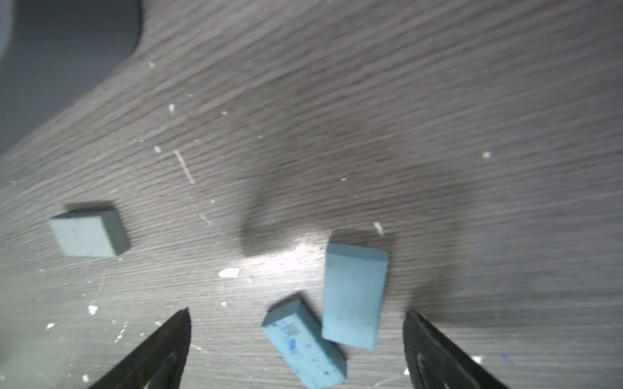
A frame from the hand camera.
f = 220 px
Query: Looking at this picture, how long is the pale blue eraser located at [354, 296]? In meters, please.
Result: Estimated 0.045 m.
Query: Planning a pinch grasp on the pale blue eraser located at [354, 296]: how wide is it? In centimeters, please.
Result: 2.5 cm wide.
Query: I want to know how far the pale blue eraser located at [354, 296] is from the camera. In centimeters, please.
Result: About 9.4 cm.
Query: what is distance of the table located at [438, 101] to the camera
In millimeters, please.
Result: It's roughly 71 mm from the lens.
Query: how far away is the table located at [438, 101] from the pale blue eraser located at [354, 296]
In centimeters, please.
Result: 7.6 cm or so.
